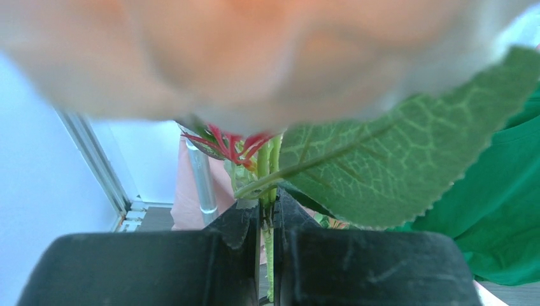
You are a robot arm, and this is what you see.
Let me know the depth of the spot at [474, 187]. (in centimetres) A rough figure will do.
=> about 44 cm
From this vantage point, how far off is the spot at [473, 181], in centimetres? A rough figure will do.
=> about 44 cm
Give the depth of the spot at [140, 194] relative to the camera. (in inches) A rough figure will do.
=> about 28 in
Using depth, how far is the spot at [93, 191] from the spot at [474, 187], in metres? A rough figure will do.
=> about 0.75 m
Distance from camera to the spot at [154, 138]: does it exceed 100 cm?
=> no
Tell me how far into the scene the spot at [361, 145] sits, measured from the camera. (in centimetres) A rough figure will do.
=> about 10 cm
